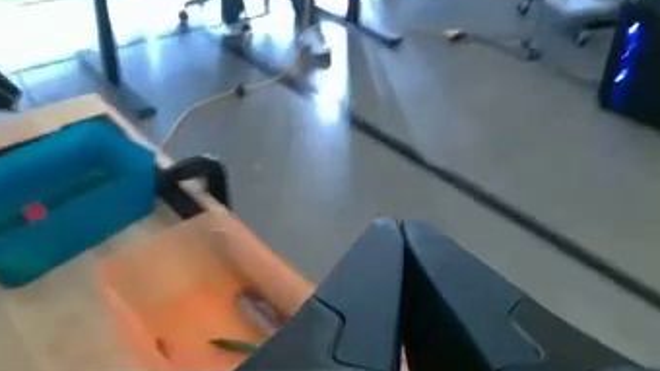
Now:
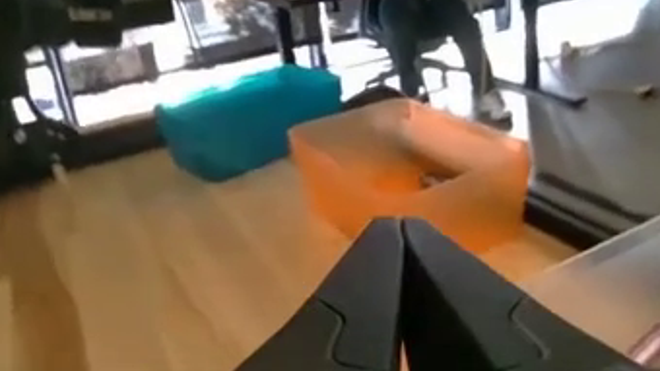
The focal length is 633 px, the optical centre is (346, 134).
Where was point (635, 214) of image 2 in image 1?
[436, 167]
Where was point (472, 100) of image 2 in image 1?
[294, 30]
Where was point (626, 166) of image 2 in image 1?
[431, 115]
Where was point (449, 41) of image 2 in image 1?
out of view
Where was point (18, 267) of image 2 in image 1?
out of view
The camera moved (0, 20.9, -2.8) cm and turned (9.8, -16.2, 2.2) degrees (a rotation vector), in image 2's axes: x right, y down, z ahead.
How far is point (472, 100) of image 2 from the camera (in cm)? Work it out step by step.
Same point in image 1: (294, 30)
Lens distortion: small
With the camera's turn undone = (294, 30) rotated by (-9.8, 16.2, -2.2) degrees = (473, 138)
Parallax in y = 138 - 100 = 38 px
Pixels from centre = 138 - 134 = 4 px
Depth = (focal length × move down - pixels from centre × move ahead) / parallax = (633 × 20.9 - 4 × (-2.8)) / 38 = (13229.7 - (-11.2)) / 38 = 13240.9 / 38 = 348.4 cm
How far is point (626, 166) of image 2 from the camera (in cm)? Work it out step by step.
Same point in image 1: (431, 115)
Lens distortion: small
With the camera's turn undone = (431, 115) rotated by (-9.8, 16.2, -2.2) degrees = (629, 220)
Parallax in y = 220 - 166 = 54 px
Pixels from centre = 220 - 134 = 86 px
Depth = (focal length × move down - pixels from centre × move ahead) / parallax = (633 × 20.9 - 86 × (-2.8)) / 54 = (13229.7 - (-240.8)) / 54 = 13470.5 / 54 = 249.5 cm
